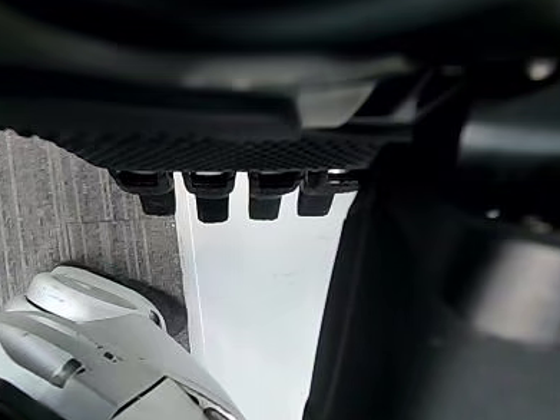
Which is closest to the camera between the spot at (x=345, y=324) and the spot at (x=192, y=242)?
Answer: The spot at (x=345, y=324)
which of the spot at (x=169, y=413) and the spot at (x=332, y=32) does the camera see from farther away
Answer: The spot at (x=169, y=413)
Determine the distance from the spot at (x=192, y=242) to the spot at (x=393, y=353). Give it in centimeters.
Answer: 51.1 cm
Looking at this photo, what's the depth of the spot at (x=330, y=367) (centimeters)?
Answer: 6.5 cm
